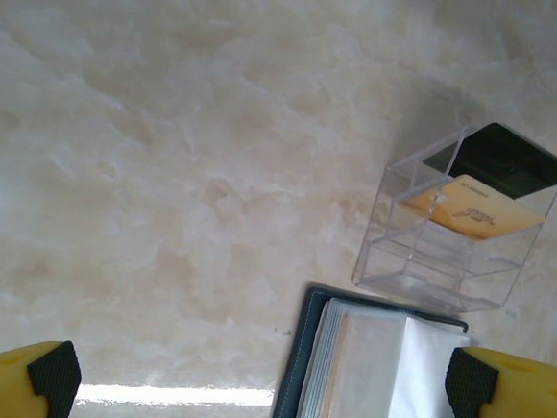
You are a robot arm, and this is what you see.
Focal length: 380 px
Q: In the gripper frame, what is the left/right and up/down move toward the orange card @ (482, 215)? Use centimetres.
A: Right 16 centimetres and down 4 centimetres.
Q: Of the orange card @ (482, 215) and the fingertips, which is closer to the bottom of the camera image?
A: The fingertips.
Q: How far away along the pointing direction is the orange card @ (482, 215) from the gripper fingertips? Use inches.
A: 7 inches.
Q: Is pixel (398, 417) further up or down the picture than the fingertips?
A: Down.
